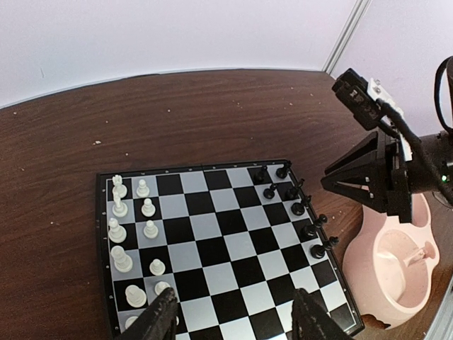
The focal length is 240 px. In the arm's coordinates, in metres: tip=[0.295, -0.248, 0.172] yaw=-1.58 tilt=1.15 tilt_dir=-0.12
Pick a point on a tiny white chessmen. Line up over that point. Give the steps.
Tiny white chessmen: at (136, 297)
Going straight down, the gripper lands at: (198, 325)
Error right in the image: about -0.061 m
Error up in the image: about 0.017 m
Image right, in the arm's axes = (cos(yaw), sin(yaw)) = (cos(-1.58), sin(-1.58)) = (-0.009, -1.000)
Image up, in the arm's axes = (-sin(yaw), cos(yaw)) = (1.000, -0.009)
Move = error right * image right + error up * image up = -0.061 * (-0.009, -1.000) + 0.017 * (1.000, -0.009) = (0.018, 0.061) m
New position = tip + move = (0.295, -0.248) + (0.018, 0.061) = (0.313, -0.187) m
Length of the move = sqrt(0.018^2 + 0.061^2) = 0.064 m
Lined up before moving (within 0.02 m)? 0.064 >= 0.02, so no
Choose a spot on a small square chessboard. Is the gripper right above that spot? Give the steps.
Small square chessboard: at (230, 244)
Going straight down, the gripper lands at: (198, 325)
Error right in the image: about 0.030 m
Error up in the image: about 0.092 m
Image right, in the arm's axes = (cos(yaw), sin(yaw)) = (cos(-1.58), sin(-1.58)) = (-0.009, -1.000)
Image up, in the arm's axes = (-sin(yaw), cos(yaw)) = (1.000, -0.009)
Move = error right * image right + error up * image up = 0.030 * (-0.009, -1.000) + 0.092 * (1.000, -0.009) = (0.092, -0.031) m
New position = tip + move = (0.295, -0.248) + (0.092, -0.031) = (0.387, -0.279) m
Length of the move = sqrt(0.092^2 + (-0.031)^2) = 0.097 m
Lined up (within 0.02 m)? 0.097 >= 0.02, so no
